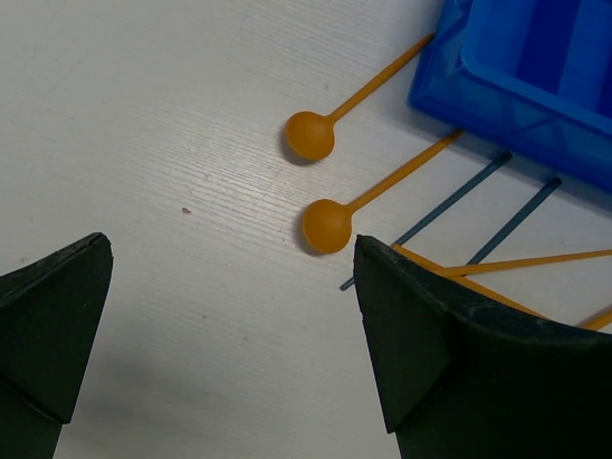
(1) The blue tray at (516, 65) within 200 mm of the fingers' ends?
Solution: No
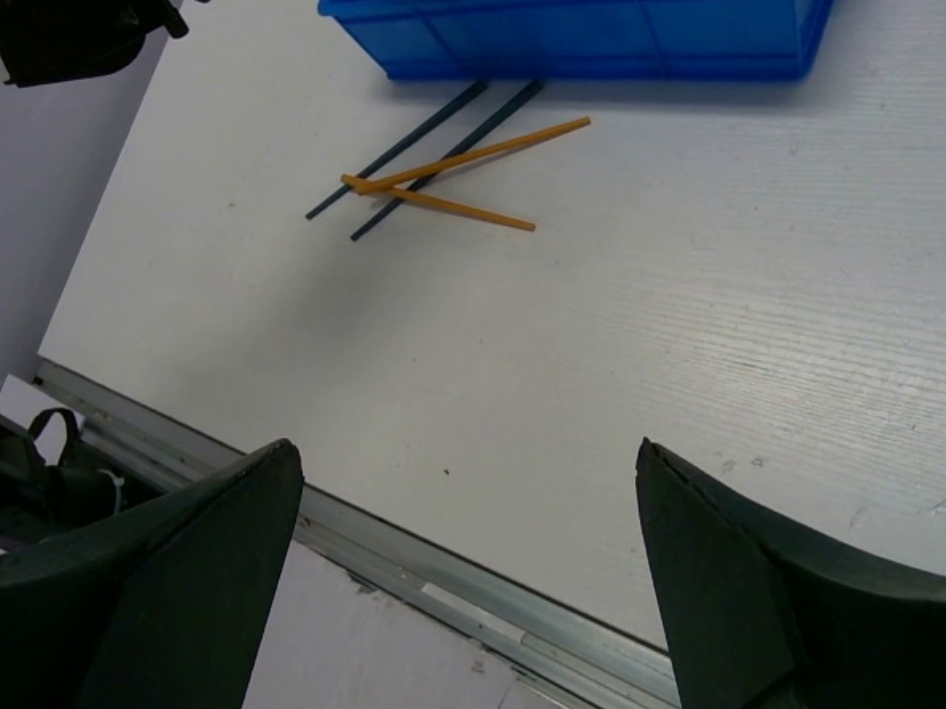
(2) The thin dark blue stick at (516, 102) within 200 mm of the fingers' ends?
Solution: No
